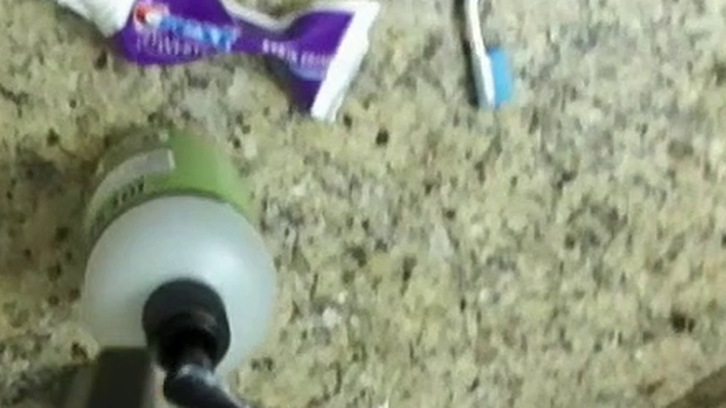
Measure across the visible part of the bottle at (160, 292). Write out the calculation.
True size ≈ 6.5 cm
Edges: (80, 300), (274, 282)
Size in the image = √((274 - 80)² + (300 - 282)²) = 195 px
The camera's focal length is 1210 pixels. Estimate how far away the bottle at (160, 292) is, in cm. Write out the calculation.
Distance from the camera = focal length · true size / size in the image = 1210 · 6.5 / 195 = 40.3 cm
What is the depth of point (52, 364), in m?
0.539
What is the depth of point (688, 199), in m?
0.552
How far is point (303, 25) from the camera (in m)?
0.472
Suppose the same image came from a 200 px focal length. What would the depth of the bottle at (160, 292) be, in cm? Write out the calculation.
Distance from the camera = focal length · true size / size in the image = 200 · 6.5 / 195 = 6.7 cm
